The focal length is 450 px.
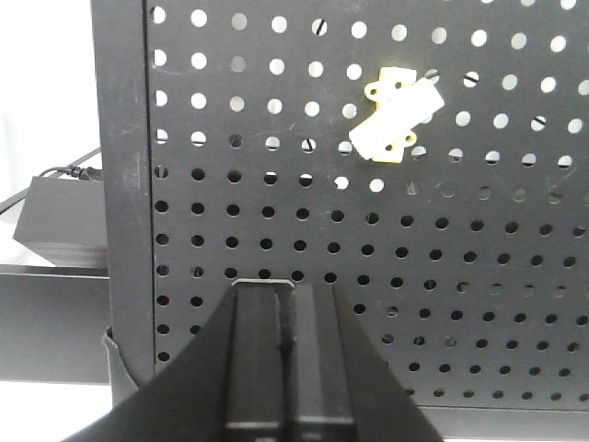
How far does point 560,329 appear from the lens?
0.221m

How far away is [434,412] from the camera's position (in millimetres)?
237

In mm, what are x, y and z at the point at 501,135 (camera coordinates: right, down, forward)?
(89, -27, 188)

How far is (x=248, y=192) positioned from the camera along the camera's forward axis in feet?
0.644

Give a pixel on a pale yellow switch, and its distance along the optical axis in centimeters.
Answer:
(396, 115), 17.1 centimeters

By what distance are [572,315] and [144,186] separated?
0.208 metres

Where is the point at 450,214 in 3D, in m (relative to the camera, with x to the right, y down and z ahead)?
(0.073, 0.006, 0.199)

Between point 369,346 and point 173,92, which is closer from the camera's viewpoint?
point 369,346

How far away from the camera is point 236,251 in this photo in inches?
8.10

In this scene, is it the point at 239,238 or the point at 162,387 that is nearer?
the point at 162,387

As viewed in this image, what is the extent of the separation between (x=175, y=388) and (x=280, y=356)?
21mm

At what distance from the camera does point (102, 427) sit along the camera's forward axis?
2.41 inches

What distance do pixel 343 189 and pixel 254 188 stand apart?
3.9 centimetres

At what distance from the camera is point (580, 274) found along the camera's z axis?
210 millimetres

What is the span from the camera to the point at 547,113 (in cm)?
18.6

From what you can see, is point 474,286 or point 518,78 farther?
point 474,286

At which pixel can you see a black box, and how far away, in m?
(60, 216), 0.249 m

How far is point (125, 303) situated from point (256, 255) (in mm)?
66

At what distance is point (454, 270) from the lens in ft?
0.683
